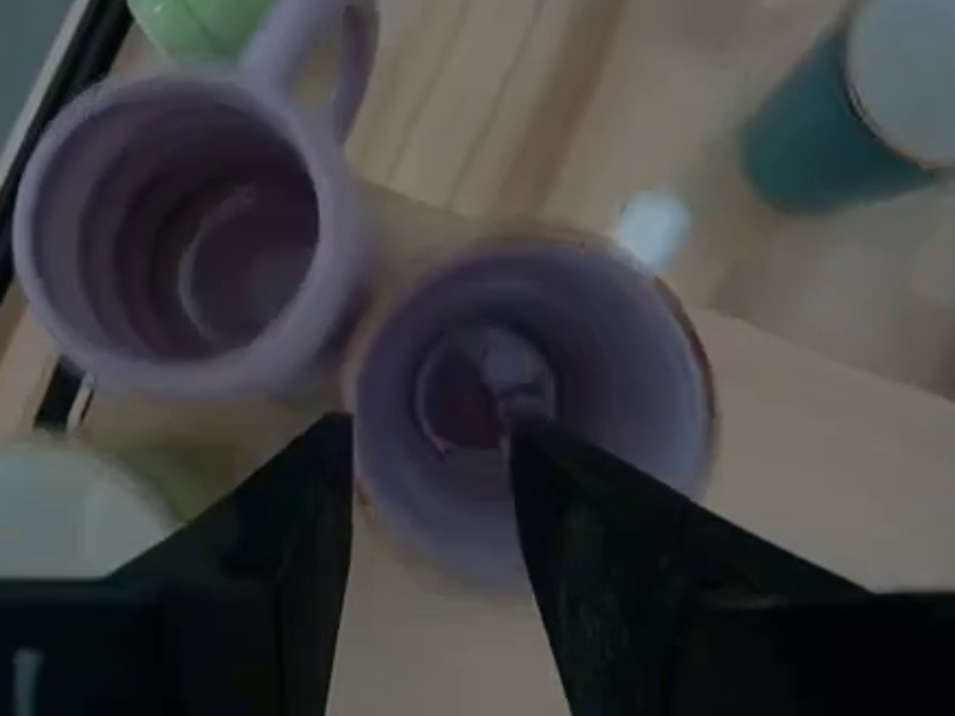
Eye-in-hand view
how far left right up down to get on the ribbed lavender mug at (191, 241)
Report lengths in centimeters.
Adjust 7.3 cm to the left and 0.3 cm up.
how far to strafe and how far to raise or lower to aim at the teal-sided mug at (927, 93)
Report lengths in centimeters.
Approximately 21.5 cm to the right and 4.9 cm up.
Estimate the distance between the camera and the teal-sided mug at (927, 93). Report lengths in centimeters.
About 29.0 cm.
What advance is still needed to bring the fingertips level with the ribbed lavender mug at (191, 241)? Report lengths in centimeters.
I'd say 13.3 cm.
